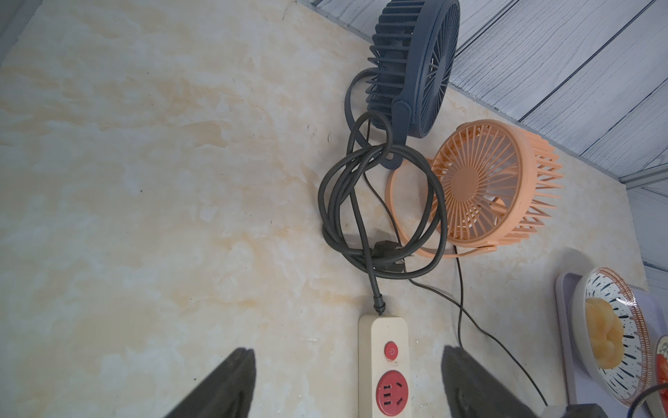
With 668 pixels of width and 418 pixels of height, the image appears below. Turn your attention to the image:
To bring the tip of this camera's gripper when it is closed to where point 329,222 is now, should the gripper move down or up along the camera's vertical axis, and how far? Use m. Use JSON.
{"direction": "up", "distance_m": 0.050}

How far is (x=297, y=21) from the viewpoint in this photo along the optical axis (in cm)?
31.6

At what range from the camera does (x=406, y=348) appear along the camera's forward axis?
9.63 inches

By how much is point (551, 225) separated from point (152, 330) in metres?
0.61

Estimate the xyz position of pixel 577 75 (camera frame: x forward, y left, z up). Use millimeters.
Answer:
(387, -388, 228)

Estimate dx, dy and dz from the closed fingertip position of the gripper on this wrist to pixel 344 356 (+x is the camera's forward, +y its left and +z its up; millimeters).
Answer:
(150, -2, -81)

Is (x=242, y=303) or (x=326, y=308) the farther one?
(x=326, y=308)

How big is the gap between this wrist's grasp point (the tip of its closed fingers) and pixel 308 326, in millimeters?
155

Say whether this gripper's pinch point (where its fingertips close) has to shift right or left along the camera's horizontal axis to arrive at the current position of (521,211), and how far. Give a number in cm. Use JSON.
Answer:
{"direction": "right", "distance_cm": 15.3}

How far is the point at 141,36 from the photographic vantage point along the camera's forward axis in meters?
0.24

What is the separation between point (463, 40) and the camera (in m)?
0.36

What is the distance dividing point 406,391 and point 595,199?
643 millimetres

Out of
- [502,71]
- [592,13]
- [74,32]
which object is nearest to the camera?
[74,32]

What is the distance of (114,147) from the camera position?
0.21 meters

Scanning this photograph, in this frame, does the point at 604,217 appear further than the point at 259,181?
Yes

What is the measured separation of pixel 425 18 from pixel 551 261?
1.445 ft

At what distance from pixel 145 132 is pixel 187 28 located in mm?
126

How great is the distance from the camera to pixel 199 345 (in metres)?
0.20

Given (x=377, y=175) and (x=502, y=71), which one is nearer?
(x=377, y=175)

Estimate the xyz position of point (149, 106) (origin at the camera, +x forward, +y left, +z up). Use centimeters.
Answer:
(22.5, 18.6, 10.4)

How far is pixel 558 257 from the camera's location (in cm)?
43.3

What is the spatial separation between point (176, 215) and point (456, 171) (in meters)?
0.29

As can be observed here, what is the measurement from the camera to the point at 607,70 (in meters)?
0.38

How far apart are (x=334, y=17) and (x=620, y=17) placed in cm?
38.8

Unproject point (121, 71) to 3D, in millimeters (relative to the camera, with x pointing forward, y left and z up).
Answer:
(222, 210, 134)

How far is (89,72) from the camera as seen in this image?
0.21 m

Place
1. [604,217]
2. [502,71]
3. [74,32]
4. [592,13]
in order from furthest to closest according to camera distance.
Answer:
[604,217] > [502,71] > [592,13] > [74,32]
